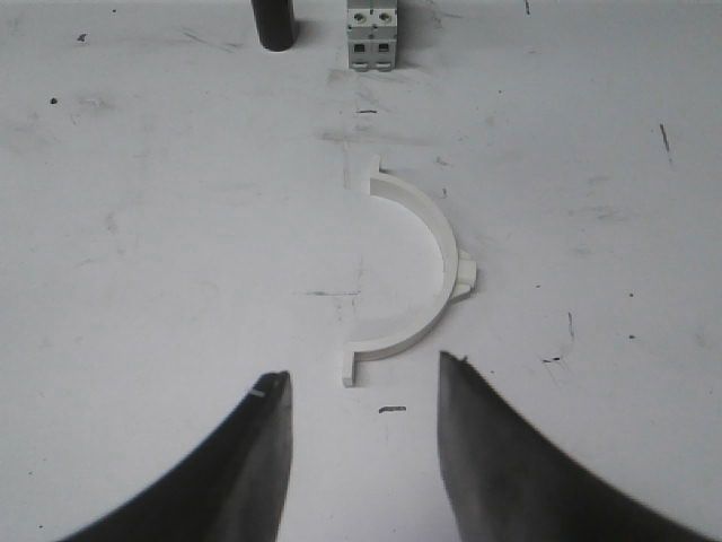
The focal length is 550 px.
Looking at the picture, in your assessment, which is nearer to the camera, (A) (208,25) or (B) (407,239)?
(B) (407,239)

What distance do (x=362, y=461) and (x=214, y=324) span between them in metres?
0.121

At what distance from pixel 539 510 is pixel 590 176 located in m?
0.356

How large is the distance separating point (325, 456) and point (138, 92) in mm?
302

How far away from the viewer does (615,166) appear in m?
0.386

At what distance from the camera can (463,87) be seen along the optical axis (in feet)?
1.378

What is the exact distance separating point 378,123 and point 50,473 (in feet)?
0.989

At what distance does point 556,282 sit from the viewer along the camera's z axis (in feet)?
1.145

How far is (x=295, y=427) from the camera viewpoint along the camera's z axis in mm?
315

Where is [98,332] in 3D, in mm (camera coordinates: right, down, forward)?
(-158, 46, 342)

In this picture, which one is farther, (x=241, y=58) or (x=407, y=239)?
(x=241, y=58)

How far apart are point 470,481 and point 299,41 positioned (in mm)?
414

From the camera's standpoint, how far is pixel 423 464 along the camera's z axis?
305mm

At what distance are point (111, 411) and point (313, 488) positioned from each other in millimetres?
124

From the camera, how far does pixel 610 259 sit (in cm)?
35.5

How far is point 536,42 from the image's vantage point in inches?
17.23

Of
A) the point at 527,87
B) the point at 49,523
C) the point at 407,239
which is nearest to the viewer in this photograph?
the point at 49,523

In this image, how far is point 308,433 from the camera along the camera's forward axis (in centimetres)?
31.4

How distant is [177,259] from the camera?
36.3 cm

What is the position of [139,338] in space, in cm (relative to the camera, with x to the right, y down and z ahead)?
(-13.3, 4.9, 34.0)

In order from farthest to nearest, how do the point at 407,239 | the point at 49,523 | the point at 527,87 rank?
1. the point at 527,87
2. the point at 407,239
3. the point at 49,523

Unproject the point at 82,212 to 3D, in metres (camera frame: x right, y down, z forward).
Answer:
(-0.186, -0.030, 0.379)
